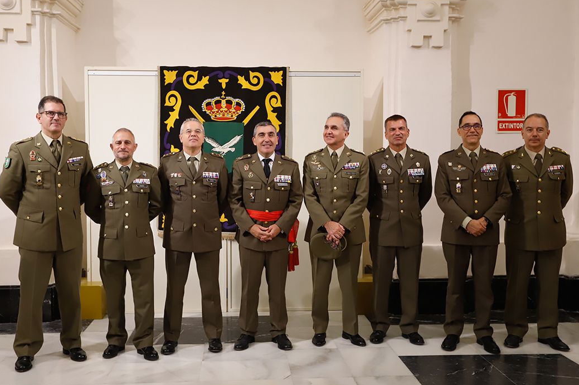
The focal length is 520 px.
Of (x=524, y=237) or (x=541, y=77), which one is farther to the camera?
(x=541, y=77)

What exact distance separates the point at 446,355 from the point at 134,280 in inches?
96.8

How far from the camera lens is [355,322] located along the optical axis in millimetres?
4332

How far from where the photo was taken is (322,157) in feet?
14.3

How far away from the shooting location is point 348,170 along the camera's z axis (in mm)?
4280

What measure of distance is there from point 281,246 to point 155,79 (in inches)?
85.8

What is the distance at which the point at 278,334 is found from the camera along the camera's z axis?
4256 millimetres

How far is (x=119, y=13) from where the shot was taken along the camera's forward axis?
5.57 m

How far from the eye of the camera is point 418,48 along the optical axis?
5.24m

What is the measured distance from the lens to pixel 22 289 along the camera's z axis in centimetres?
380

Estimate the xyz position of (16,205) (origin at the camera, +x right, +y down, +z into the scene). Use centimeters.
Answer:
(-204, 10, 386)

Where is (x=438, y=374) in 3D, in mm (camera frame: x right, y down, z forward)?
(1035, 1265, 3691)

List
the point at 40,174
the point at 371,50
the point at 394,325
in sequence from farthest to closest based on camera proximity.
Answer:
the point at 371,50, the point at 394,325, the point at 40,174

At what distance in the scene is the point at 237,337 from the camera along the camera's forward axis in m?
4.50

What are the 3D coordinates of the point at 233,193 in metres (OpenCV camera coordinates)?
(-0.45, 0.01, 4.23)

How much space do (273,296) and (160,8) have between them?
339 cm

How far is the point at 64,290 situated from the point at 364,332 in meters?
2.51

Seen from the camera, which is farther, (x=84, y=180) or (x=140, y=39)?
(x=140, y=39)

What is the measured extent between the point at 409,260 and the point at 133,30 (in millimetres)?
3742

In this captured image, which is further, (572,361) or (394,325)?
(394,325)

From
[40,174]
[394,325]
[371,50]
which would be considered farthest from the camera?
[371,50]

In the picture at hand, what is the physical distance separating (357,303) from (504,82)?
9.15 feet

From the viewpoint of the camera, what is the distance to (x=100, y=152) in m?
5.03
